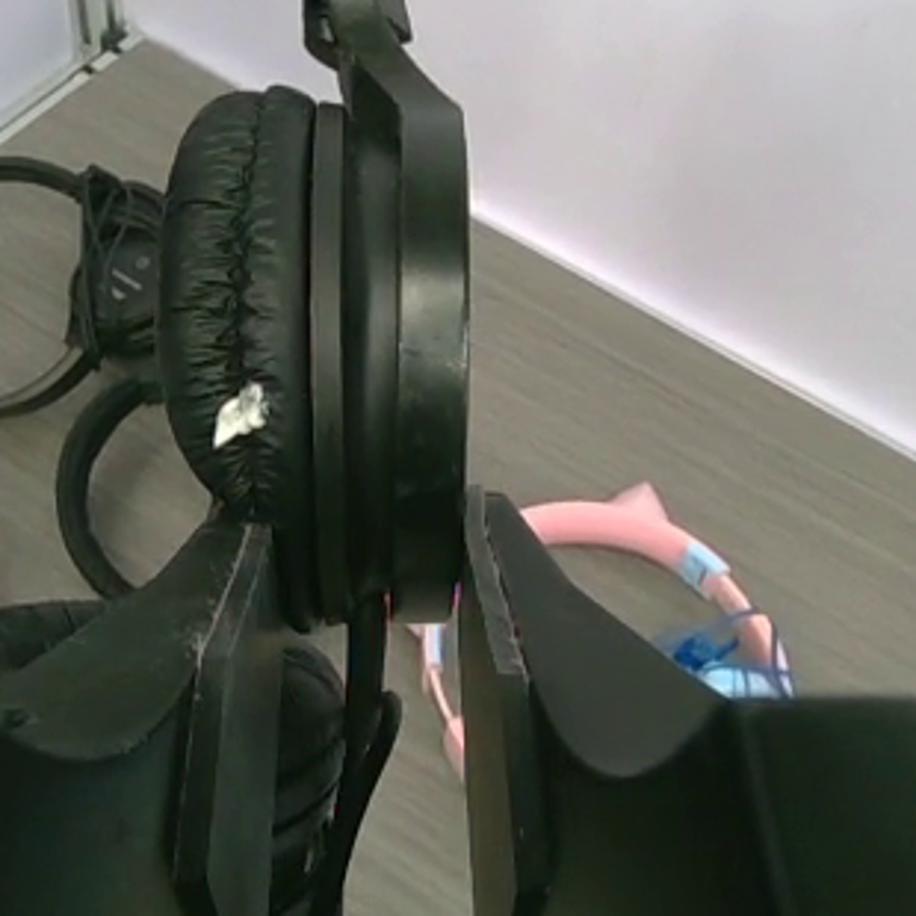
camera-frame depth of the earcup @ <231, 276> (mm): 129
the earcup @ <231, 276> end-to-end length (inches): 2
